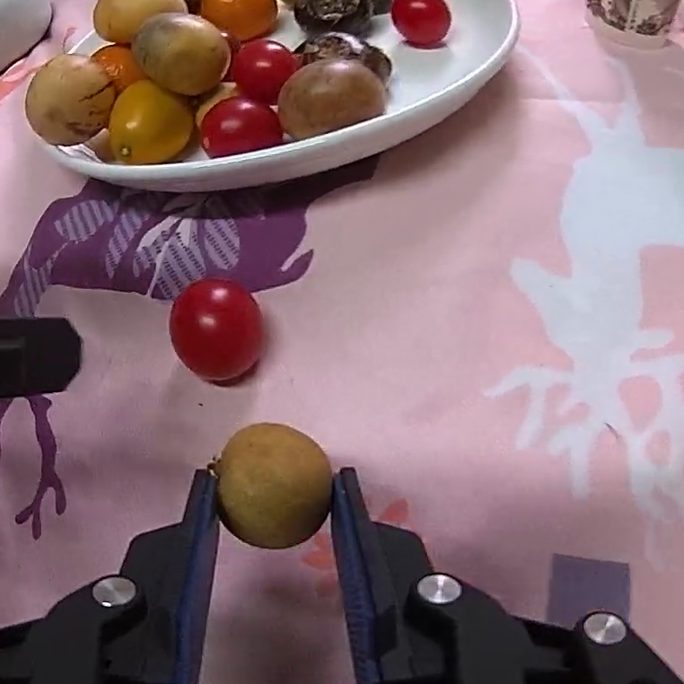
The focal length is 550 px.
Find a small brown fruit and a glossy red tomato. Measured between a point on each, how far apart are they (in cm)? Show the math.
Small brown fruit: at (273, 475), depth ≈ 11.4 cm
Glossy red tomato: at (218, 333), depth ≈ 16.5 cm
Gap across the image ≈ 3.5 cm
Depth gap = 16.5 - 11.4 = 5.1 cm
Straight-line distance = √(gap across the image² + depth gap²) = √(3.5² + 5.1²) = 6.2 cm
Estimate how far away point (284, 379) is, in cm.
17.5
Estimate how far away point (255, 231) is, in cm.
21.1
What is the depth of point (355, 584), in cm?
8.6
